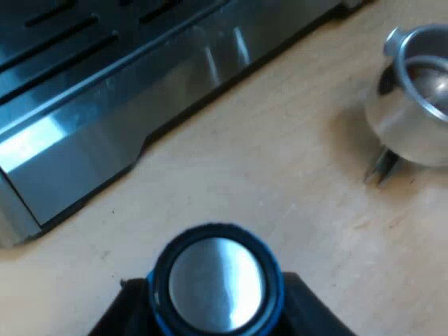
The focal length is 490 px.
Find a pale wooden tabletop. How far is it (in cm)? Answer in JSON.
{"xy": [271, 185], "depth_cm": 26.2}
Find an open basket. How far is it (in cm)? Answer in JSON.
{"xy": [417, 104], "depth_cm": 20.5}
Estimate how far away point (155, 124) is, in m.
0.24
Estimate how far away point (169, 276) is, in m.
0.09
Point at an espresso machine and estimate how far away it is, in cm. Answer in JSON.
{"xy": [94, 104], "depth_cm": 21.5}
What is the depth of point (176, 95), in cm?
24.1
